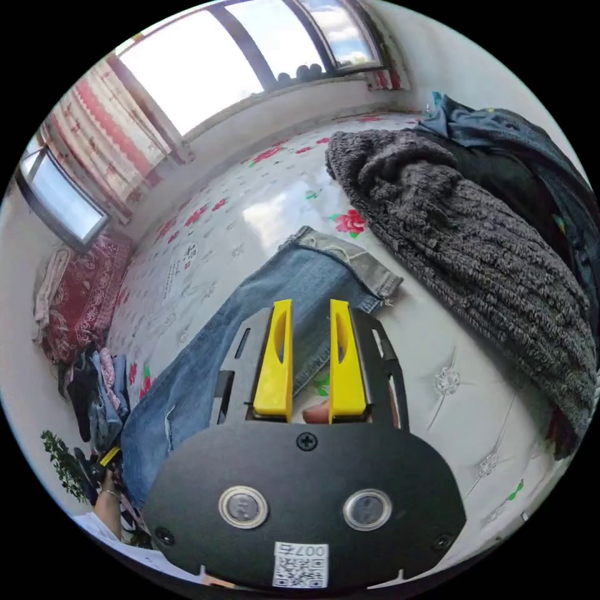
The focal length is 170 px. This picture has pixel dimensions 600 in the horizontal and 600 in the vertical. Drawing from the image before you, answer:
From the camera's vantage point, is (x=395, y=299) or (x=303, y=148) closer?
(x=395, y=299)

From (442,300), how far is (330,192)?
0.397m

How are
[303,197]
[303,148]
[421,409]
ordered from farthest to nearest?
[303,148], [303,197], [421,409]

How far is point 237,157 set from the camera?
3.424ft

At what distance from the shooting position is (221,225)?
22.40 inches

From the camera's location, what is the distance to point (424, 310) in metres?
0.220

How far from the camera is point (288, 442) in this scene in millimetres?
45

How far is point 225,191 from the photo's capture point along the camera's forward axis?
30.04 inches

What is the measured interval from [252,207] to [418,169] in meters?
0.518

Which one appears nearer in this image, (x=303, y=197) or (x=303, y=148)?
(x=303, y=197)

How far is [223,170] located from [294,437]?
64.05 inches

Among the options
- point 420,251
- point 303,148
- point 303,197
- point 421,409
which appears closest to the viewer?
point 421,409

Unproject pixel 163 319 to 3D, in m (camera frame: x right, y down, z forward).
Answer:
(-0.449, 0.039, 0.468)

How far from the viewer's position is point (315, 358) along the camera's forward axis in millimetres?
243

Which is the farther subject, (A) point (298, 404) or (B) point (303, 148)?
(B) point (303, 148)

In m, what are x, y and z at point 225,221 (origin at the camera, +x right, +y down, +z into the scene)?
(-0.285, -0.318, 0.575)

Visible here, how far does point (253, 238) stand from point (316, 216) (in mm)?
179

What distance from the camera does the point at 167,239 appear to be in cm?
82.8

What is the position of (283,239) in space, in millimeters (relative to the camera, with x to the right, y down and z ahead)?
(-44, -160, 399)

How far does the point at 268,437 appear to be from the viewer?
46 mm

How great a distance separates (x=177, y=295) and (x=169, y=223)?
934 millimetres

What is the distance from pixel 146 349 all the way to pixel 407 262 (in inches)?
29.63

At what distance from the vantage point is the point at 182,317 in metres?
0.422
